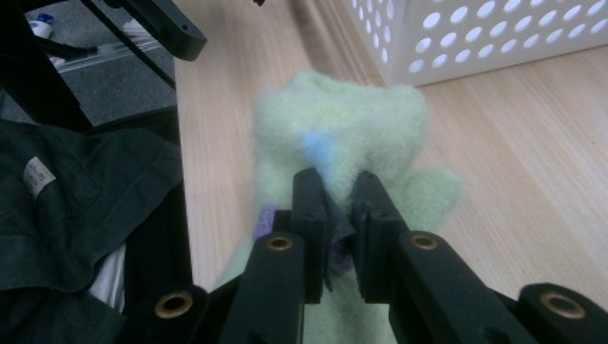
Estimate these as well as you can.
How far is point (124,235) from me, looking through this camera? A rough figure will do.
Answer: 25 cm
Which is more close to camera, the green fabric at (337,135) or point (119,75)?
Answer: The green fabric at (337,135)
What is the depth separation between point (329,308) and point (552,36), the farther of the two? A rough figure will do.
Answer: 9 cm
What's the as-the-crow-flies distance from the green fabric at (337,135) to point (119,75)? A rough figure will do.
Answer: 129 cm
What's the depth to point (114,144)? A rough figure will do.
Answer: 30 cm
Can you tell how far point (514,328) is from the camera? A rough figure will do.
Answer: 5 cm
